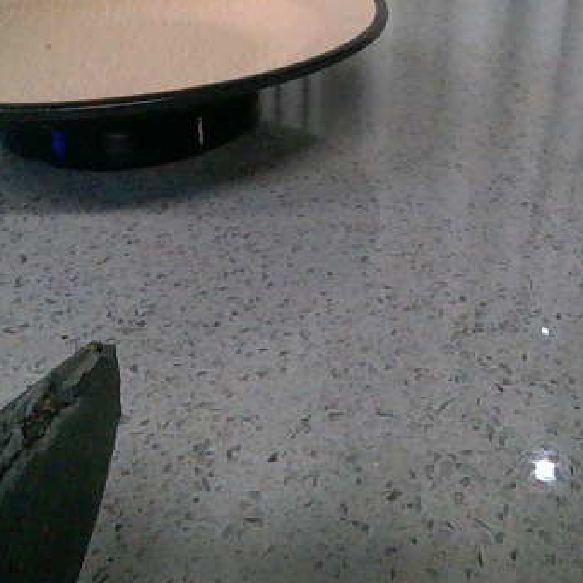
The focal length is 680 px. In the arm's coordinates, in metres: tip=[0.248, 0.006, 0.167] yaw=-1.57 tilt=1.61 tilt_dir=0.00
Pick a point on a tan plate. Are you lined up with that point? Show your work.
Tan plate: pixel (122, 31)
Going straight down, the gripper lands at: (376, 560)
Gap right in the image: about -0.108 m
Gap up in the image: about 0.257 m
Image right, in the arm's axes = (cos(yaw), sin(yaw)) = (cos(-1.57), sin(-1.57)) = (0.001, -1.000)
Image up, in the arm's axes = (-sin(yaw), cos(yaw)) = (1.000, 0.001)
Move = gap right * image right + gap up * image up = -0.108 * (0.001, -1.000) + 0.257 * (1.000, 0.001) = (0.257, 0.108) m
Goal = tip + move = (0.248, 0.006) + (0.257, 0.108) = (0.505, 0.114) m
Length of the move = sqrt(0.257^2 + 0.108^2) = 0.279 m
Lined up (within 0.02 m)? 0.279 >= 0.02, so no
